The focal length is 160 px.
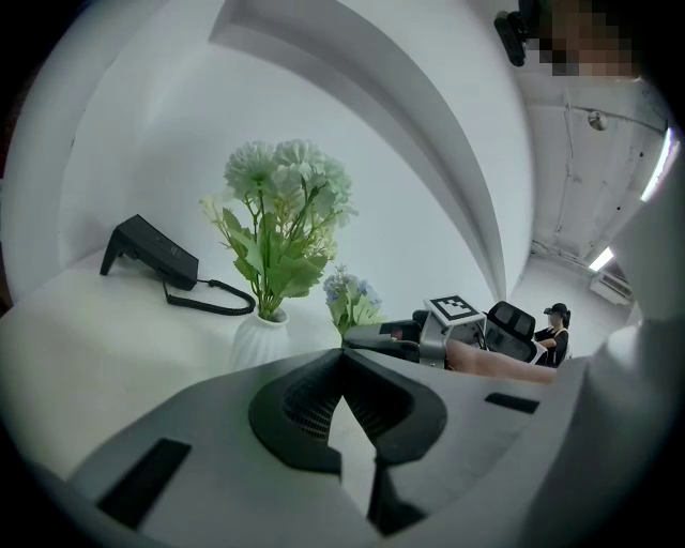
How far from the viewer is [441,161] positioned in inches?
21.70

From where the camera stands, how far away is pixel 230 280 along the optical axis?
0.385 metres

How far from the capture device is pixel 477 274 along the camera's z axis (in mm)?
1225

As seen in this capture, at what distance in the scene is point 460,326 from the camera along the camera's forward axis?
0.161 m

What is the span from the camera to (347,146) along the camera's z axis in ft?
1.270

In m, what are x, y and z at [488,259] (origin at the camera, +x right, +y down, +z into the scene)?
(1.421, -0.112, 1.246)

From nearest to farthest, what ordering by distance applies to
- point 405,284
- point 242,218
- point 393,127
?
point 242,218, point 393,127, point 405,284

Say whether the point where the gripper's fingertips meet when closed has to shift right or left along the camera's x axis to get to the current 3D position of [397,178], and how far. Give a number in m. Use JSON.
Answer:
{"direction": "right", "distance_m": 0.185}

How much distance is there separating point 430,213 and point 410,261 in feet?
0.764

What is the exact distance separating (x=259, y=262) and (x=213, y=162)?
357 millimetres

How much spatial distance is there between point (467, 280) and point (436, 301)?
1.292m

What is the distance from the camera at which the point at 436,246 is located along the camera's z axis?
73.8cm

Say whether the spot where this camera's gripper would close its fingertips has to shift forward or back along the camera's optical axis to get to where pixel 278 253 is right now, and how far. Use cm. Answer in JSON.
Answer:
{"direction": "forward", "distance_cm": 3.3}

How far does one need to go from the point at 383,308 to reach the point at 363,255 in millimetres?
309

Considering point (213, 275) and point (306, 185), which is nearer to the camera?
point (306, 185)

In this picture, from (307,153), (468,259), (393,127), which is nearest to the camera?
(307,153)

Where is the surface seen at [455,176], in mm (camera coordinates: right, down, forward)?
(523, -438, 590)

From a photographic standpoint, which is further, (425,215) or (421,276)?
(421,276)

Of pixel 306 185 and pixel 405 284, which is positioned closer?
pixel 306 185

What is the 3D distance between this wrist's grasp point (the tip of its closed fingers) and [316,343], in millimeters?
257

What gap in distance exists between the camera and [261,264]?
0.427 feet

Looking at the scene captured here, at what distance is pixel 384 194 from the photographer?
50.0cm

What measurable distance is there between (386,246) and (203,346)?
0.588 meters

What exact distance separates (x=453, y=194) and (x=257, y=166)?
2.889 feet

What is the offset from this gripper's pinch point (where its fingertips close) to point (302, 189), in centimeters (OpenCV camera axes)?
(-3.7, -11.4, 0.2)

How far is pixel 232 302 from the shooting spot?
1.018 ft

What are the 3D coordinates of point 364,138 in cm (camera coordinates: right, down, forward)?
(6.7, -39.2, 39.6)
